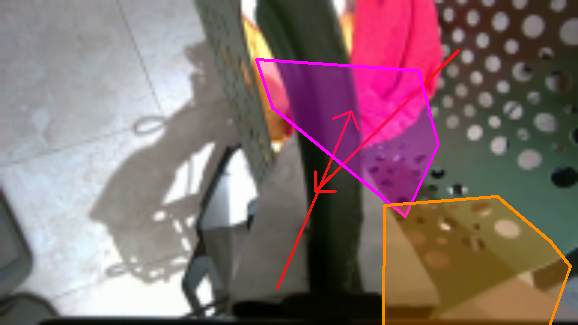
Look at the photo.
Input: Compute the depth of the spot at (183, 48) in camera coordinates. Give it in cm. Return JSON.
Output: {"result_cm": 72.2}
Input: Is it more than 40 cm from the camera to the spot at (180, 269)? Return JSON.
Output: {"result": true}
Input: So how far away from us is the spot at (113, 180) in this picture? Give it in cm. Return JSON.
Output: {"result_cm": 73.9}
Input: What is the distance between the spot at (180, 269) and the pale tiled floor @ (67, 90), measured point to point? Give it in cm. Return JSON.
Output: {"result_cm": 52.8}
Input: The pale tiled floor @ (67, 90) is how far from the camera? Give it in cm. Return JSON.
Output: {"result_cm": 69.1}
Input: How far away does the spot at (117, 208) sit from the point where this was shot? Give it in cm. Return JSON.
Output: {"result_cm": 75.0}
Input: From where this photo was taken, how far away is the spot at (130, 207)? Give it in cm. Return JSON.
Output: {"result_cm": 75.6}
